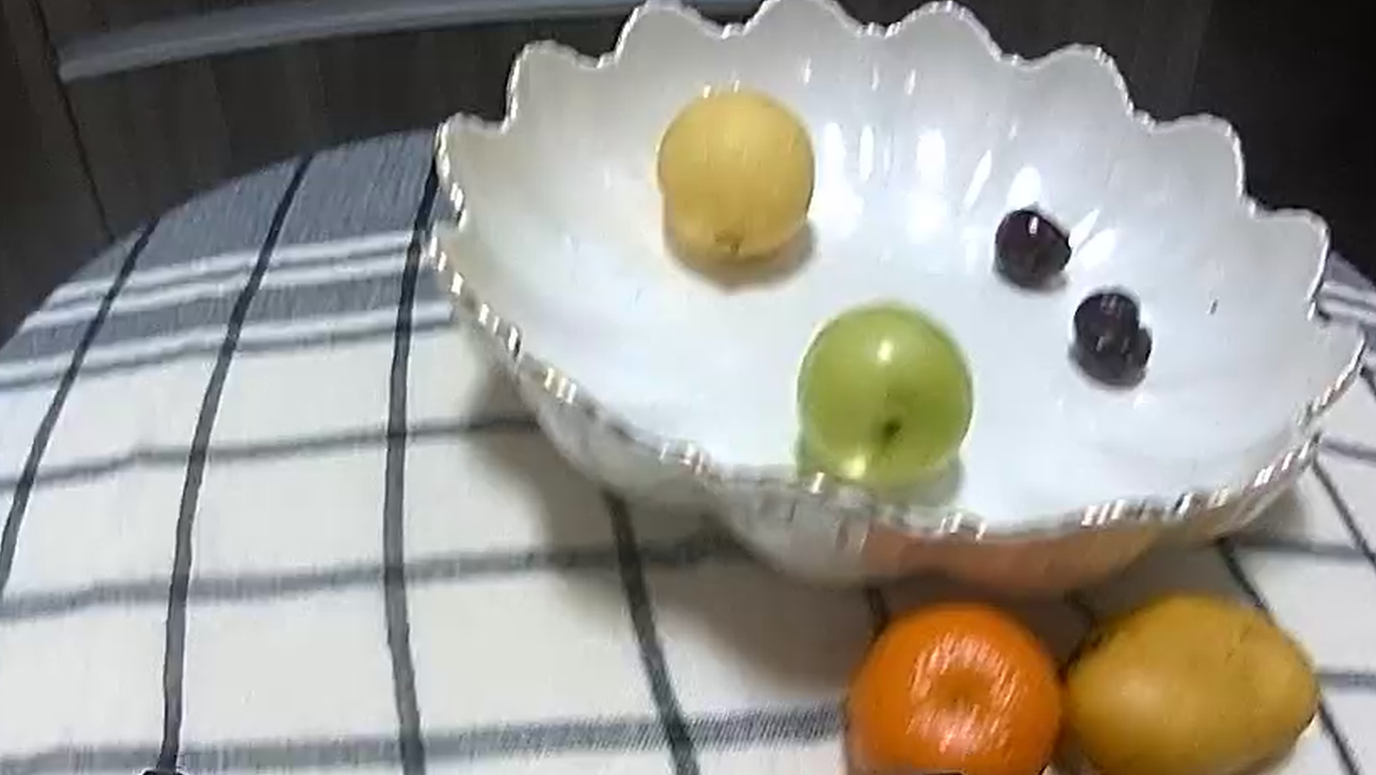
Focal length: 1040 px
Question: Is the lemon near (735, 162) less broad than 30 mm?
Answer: no

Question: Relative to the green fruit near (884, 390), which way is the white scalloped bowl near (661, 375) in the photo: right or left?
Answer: left

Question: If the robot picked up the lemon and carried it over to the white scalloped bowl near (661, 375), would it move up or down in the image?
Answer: down

